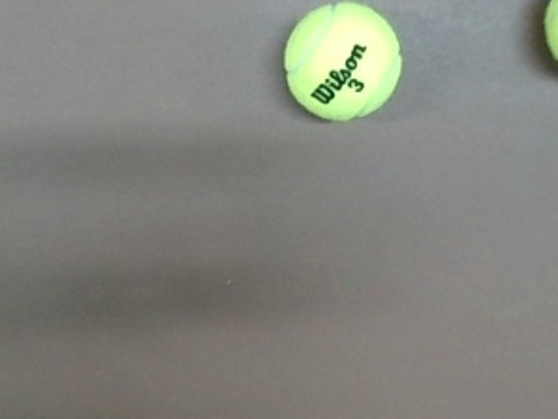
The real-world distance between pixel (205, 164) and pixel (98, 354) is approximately 6 inches.
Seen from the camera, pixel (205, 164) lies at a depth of 19 inches.
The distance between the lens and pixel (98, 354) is 20 inches.
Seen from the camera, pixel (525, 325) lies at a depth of 19 inches.
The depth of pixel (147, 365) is 20 inches.
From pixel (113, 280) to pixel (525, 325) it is 11 inches.
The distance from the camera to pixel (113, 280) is 19 inches.
